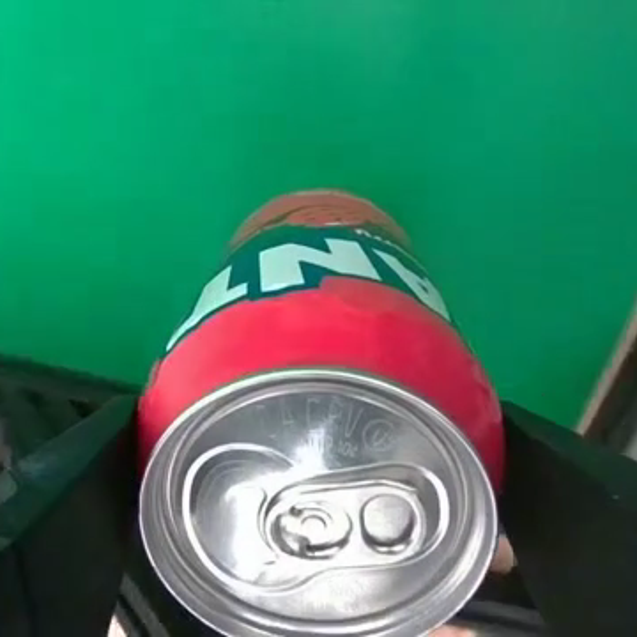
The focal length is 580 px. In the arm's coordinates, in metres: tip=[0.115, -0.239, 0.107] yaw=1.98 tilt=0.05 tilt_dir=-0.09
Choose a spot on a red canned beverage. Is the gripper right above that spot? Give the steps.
Red canned beverage: at (312, 356)
Spot straight below the gripper: (316, 423)
Error right in the image ≈ -0.002 m
Error up in the image ≈ 0.025 m
Image right, in the arm's axes = (cos(yaw), sin(yaw)) = (cos(1.98), sin(1.98)) = (-0.398, 0.917)
Image up, in the arm's axes = (-sin(yaw), cos(yaw)) = (-0.917, -0.398)
Move = error right · image right + error up · image up = -0.002 · (-0.398, 0.917) + 0.025 · (-0.917, -0.398) = (-0.022, -0.012) m
Target = tip + move = (0.115, -0.239) + (-0.022, -0.012) = (0.093, -0.251) m
Distance to move = √((-0.022)² + (-0.012)²) = 0.025 m
Lined up (within 0.02 m)? 0.025 ≥ 0.02, so no
